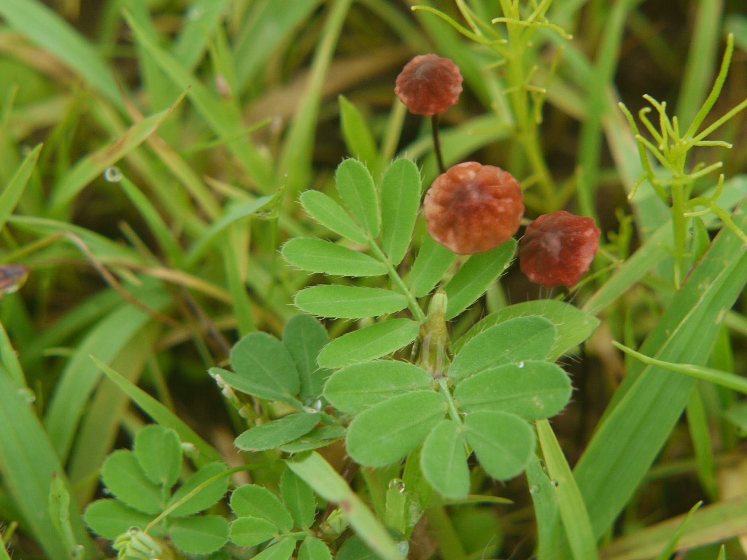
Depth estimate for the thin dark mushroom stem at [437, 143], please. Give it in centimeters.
11.1
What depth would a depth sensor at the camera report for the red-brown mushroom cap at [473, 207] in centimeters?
9.0
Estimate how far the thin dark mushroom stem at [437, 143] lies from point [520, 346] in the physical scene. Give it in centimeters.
3.2
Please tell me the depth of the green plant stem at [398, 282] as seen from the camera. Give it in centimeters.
9.9
